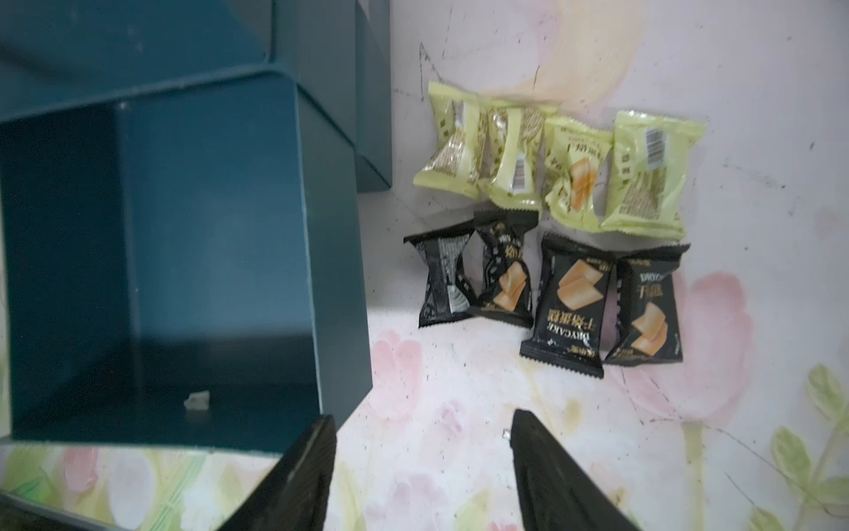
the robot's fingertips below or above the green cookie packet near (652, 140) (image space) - below
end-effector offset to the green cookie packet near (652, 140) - right by 16 centimetres / up by 7 centimetres / forward by 15 centimetres
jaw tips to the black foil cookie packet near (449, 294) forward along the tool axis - 12 centimetres
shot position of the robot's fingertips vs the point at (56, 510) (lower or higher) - higher
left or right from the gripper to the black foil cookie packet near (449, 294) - right
